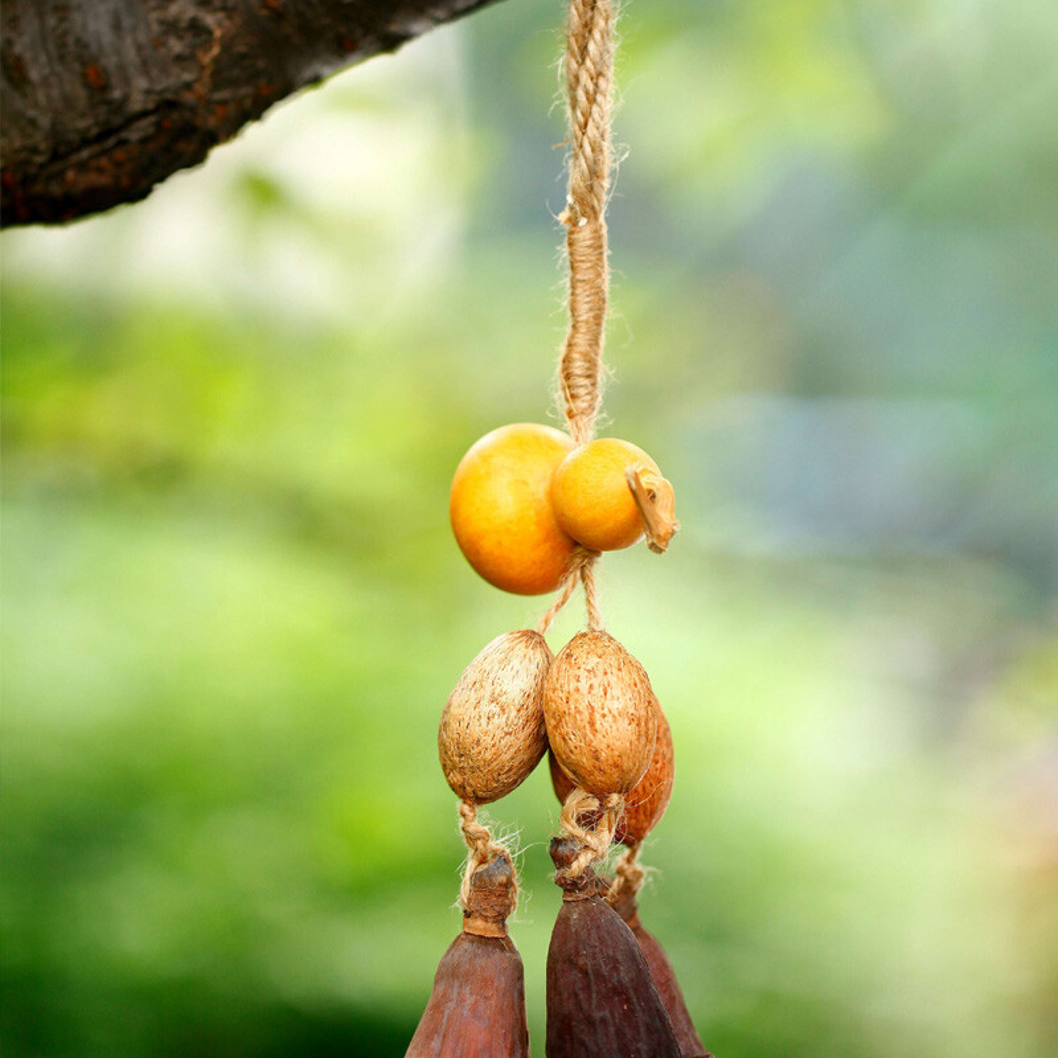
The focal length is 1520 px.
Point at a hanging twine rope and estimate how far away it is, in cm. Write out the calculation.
Pixel: (482, 853)
Edges: (466, 802), (508, 913)
Size in pixels = sqrt((508 - 466)^2 + (913 - 802)^2) = 119 px
Actual size ≈ 3.5 cm
Depth = focal length * actual size / size in pixels = 1520 * 3.5 / 119 = 44.7 cm
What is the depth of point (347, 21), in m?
0.509
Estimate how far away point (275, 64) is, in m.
0.512
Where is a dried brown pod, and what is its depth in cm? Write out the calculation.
Pixel: (496, 718)
Edges: (470, 802), (525, 628)
Size in pixels = sqrt((525 - 470)^2 + (802 - 628)^2) = 182 px
Actual size ≈ 5.3 cm
Depth = focal length * actual size / size in pixels = 1520 * 5.3 / 182 = 44.3 cm
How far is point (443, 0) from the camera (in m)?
0.508
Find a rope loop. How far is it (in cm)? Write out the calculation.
Pixel: (591, 832)
Edges: (574, 880), (599, 798)
Size in pixels = sqrt((599 - 574)^2 + (880 - 798)^2) = 86 px
Actual size ≈ 2.5 cm
Depth = focal length * actual size / size in pixels = 1520 * 2.5 / 86 = 44.2 cm
